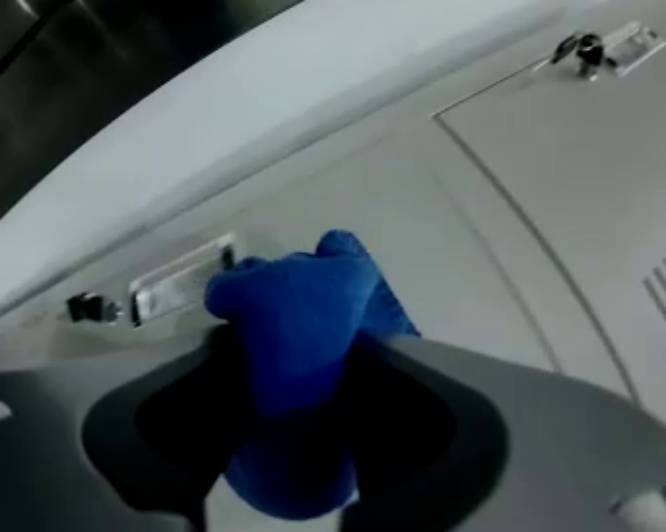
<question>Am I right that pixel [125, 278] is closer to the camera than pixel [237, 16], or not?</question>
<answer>No</answer>
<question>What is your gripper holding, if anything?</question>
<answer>I'm holding a bunched-up blue cloth.</answer>
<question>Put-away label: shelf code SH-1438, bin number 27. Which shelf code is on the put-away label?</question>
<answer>The shelf code is SH-1438.</answer>
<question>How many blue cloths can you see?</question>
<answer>Just one.</answer>
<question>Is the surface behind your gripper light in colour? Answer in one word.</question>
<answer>Yes</answer>
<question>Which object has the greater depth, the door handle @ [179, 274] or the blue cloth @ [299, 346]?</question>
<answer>The door handle</answer>
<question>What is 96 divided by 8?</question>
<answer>It's 12.</answer>
